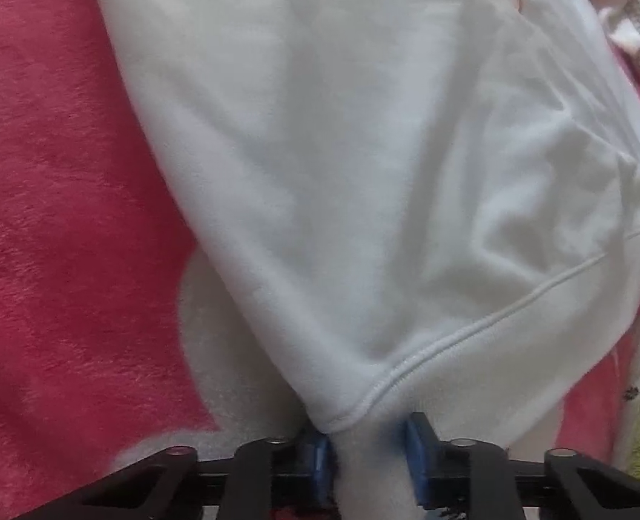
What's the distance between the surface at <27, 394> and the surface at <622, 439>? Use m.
~0.301 m
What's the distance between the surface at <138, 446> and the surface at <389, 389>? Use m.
~0.070 m
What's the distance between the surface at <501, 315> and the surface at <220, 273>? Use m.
~0.105 m
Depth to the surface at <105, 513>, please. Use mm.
Roughly 63 mm from the viewpoint.
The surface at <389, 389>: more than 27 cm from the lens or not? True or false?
false
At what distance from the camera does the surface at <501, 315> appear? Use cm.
The depth is 16.1 cm.
